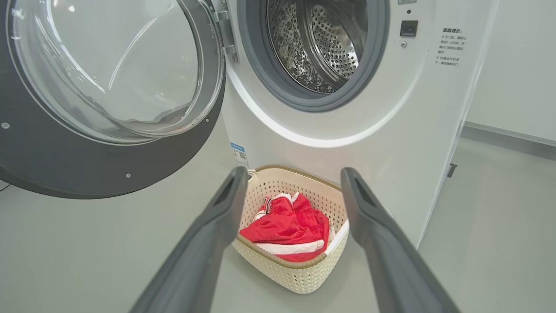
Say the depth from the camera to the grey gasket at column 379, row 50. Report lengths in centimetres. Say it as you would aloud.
forty centimetres
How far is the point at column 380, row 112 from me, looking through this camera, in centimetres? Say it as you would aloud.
forty-four centimetres
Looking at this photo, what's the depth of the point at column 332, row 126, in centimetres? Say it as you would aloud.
fifty-two centimetres
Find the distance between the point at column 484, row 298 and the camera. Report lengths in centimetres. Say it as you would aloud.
forty-three centimetres
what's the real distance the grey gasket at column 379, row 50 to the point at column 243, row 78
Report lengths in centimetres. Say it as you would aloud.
thirty-four centimetres
